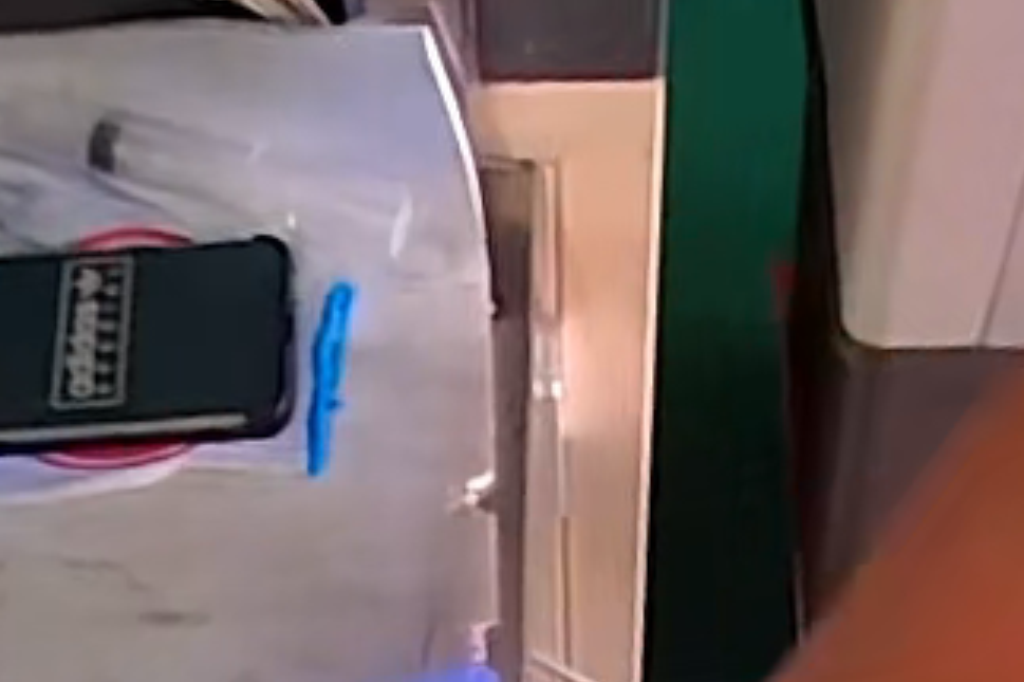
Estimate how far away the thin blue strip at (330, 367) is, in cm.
60.6
